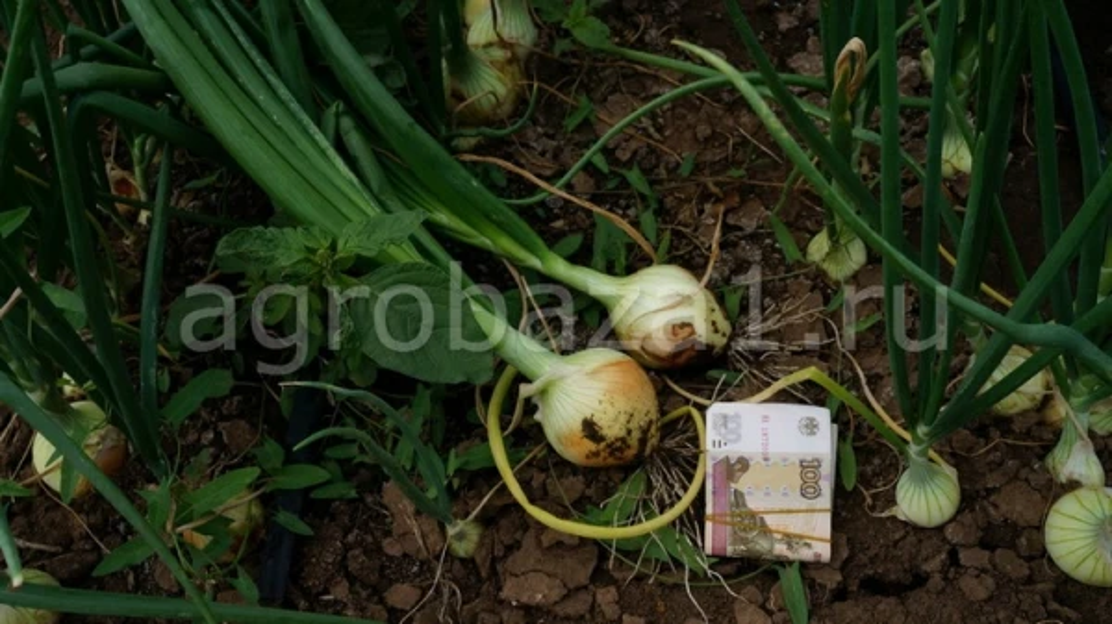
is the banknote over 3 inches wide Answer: no
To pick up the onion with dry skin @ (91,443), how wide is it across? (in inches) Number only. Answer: 1.8
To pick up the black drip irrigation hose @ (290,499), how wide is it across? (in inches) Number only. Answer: 0.6
